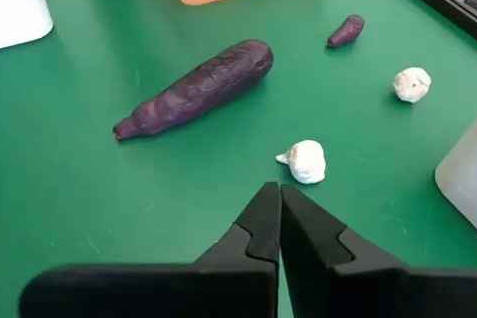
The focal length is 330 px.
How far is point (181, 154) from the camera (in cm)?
27.4
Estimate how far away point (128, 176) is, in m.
0.258
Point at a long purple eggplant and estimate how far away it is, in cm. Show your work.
Pixel: (200, 85)
Opposite edges: (119, 140), (270, 49)
Span in the image = √((270 - 119)² + (140 - 49)²) = 176 px
Physical span ≈ 15.9 cm
Depth = focal length · physical span / span in the image = 330 · 15.9 / 176 = 29.8 cm
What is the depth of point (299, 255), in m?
0.077
